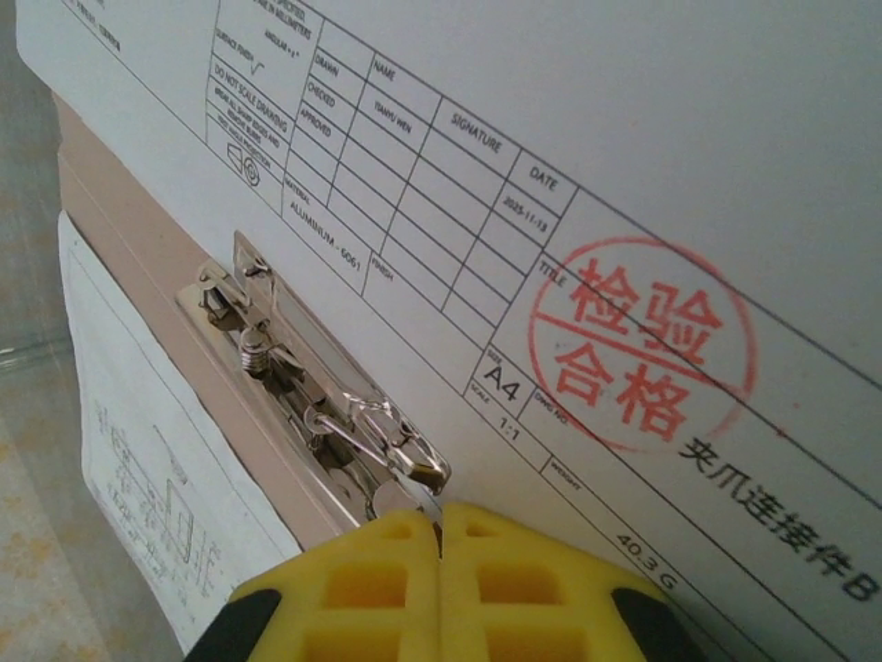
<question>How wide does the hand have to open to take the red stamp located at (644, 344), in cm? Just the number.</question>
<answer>2.7</answer>
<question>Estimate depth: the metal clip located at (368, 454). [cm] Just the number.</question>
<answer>10.5</answer>
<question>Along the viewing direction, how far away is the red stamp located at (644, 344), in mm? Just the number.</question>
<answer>62</answer>
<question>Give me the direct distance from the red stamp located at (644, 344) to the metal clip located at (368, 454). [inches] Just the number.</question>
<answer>2.4</answer>
